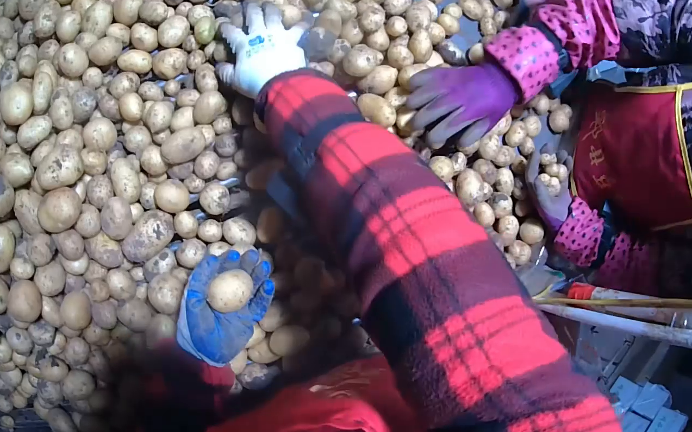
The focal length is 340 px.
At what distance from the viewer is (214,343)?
1.125ft

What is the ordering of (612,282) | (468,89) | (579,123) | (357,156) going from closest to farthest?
1. (357,156)
2. (468,89)
3. (612,282)
4. (579,123)

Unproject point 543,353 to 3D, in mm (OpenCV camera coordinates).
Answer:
(114, 80, 155)

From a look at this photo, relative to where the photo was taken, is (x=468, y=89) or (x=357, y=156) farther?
(x=468, y=89)

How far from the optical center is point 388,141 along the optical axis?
269 mm

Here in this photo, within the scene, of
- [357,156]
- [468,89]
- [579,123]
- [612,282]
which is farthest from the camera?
[579,123]

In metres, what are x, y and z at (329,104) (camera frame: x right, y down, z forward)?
(-0.015, -0.103, 0.297)

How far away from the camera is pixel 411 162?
0.820 ft

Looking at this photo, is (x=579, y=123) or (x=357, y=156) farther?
(x=579, y=123)

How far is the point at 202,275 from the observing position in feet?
1.140

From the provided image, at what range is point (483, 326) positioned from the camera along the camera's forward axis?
0.548 ft

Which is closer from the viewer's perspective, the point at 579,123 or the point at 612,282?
the point at 612,282

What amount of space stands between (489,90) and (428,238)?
298 millimetres

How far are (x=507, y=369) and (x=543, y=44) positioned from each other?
427 mm

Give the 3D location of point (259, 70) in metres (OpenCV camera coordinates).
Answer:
(-0.101, -0.171, 0.359)

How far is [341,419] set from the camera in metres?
0.195

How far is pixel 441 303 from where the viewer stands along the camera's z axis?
0.182m

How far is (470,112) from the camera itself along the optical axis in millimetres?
407

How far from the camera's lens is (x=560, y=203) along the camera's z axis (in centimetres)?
50.9

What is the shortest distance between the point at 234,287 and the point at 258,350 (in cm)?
16.5

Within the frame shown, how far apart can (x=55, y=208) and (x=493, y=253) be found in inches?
17.69

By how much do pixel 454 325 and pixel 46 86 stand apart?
550 mm

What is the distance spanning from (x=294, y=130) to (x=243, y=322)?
24.2 cm
